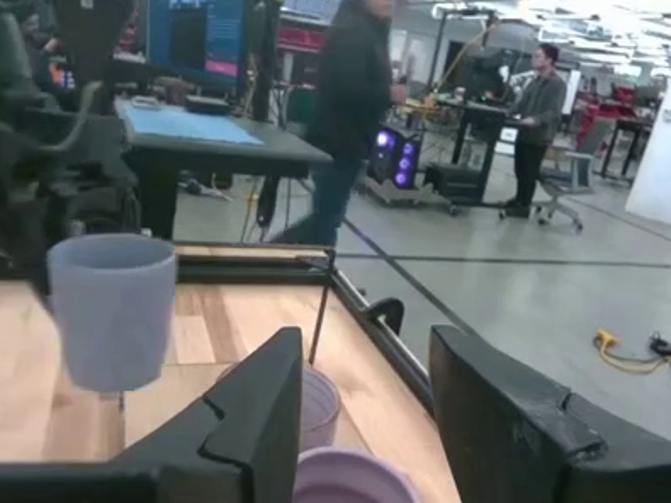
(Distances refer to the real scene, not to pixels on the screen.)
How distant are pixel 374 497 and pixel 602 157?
20.918ft

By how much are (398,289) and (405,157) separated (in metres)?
1.899

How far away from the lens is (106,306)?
14.73 inches

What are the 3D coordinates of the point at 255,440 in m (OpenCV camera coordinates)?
(-0.009, 0.022, 0.063)

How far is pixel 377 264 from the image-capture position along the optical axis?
11.096 feet

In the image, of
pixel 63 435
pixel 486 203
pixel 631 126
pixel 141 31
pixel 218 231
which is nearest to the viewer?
pixel 63 435

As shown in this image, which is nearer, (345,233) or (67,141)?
(67,141)

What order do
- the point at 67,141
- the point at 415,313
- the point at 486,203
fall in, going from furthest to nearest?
the point at 486,203, the point at 415,313, the point at 67,141

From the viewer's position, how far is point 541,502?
65mm

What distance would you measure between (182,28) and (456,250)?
301.6cm

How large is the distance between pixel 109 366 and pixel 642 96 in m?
6.195

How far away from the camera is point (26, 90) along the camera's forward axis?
0.371 meters

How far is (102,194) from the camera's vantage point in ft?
1.454

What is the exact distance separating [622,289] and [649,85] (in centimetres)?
280.1

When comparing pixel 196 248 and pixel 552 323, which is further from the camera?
pixel 552 323

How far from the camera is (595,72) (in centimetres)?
546.9

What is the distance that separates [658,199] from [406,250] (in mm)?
2903

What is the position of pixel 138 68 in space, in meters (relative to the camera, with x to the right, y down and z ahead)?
(-0.457, -0.423, 1.252)

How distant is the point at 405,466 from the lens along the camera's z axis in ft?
1.774

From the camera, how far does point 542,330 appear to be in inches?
114.36

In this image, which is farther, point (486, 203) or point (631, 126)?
point (631, 126)

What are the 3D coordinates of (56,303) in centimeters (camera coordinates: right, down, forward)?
(-19.9, 3.7, 38.3)

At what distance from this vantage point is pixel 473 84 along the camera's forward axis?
15.330 feet
